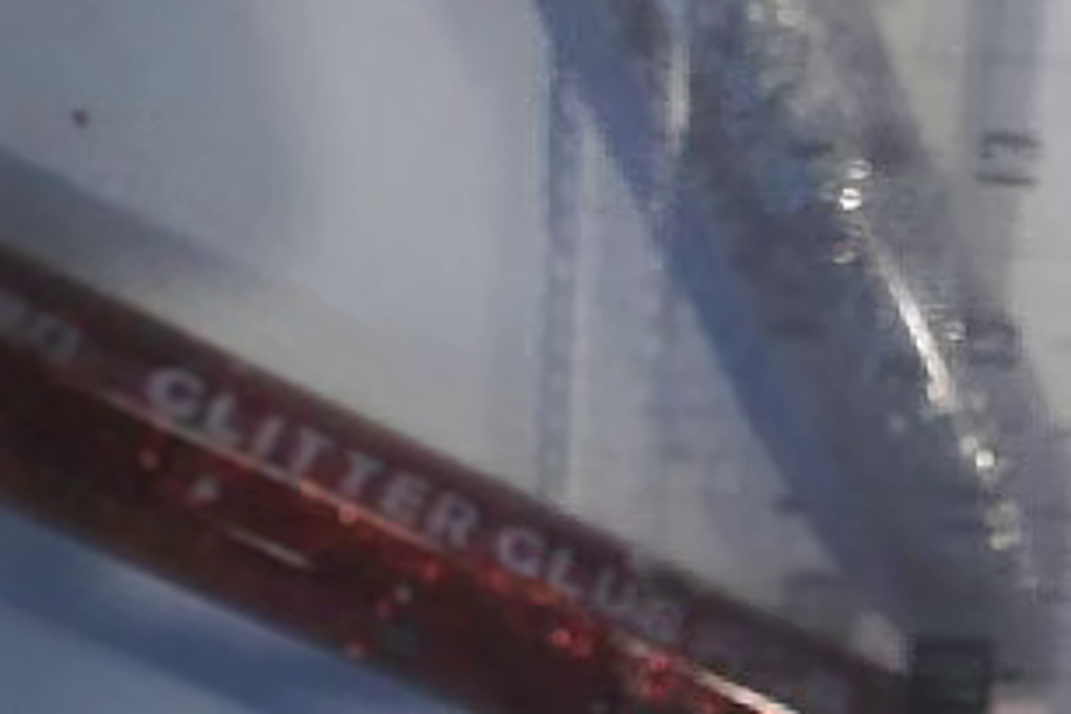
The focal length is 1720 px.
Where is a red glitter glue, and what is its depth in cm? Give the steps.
Position in the image: (330, 505)
Edge pixels: (264, 622), (361, 416)
Size in pixels = sqrt((361 - 264)^2 + (622 - 416)^2) = 228 px
True size ≈ 1.4 cm
Distance from the camera = focal length * true size / size in pixels = 1720 * 1.4 / 228 = 10.6 cm
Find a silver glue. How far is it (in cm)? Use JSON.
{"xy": [789, 211], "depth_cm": 9.8}
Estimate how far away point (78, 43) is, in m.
0.10
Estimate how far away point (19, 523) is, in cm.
11.2
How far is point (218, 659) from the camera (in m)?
0.12
